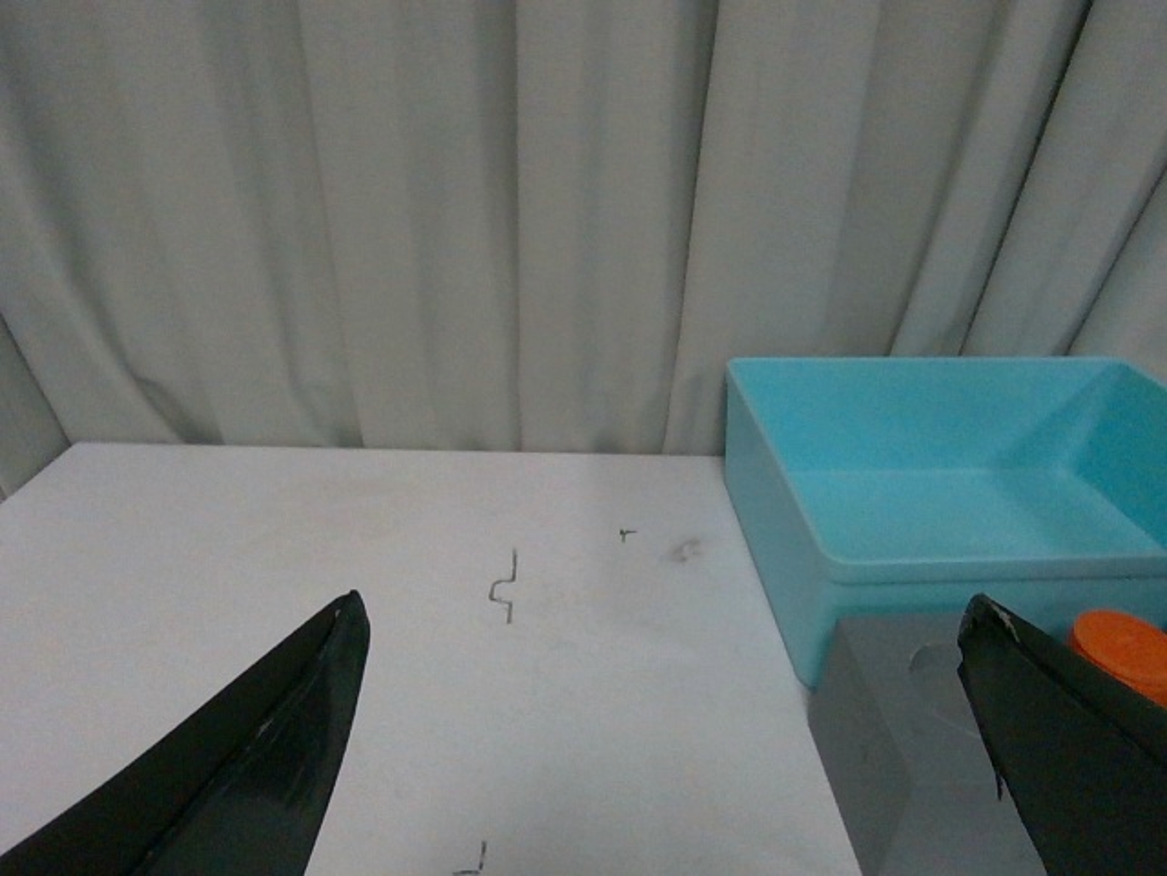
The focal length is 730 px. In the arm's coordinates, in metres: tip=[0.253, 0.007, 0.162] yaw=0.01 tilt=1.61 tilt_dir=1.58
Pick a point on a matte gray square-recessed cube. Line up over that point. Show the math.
Matte gray square-recessed cube: pixel (901, 749)
Where the gripper would land: below the image
Gap right in the image ≈ 0.123 m
Gap up in the image ≈ 0.116 m
Image right, in the arm's axes = (cos(yaw), sin(yaw)) = (cos(0.01), sin(0.01)) = (1.000, 0.010)
Image up, in the arm's axes = (-sin(yaw), cos(yaw)) = (-0.010, 1.000)
Move = gap right · image right + gap up · image up = 0.123 · (1.000, 0.010) + 0.116 · (-0.010, 1.000) = (0.122, 0.117) m
New position = tip + move = (0.253, 0.007) + (0.122, 0.117) = (0.375, 0.124) m
Length of the move = √(0.122² + 0.117²) = 0.169 m
Lined up before moving (within 0.02 m)? 0.169 ≥ 0.02, so no
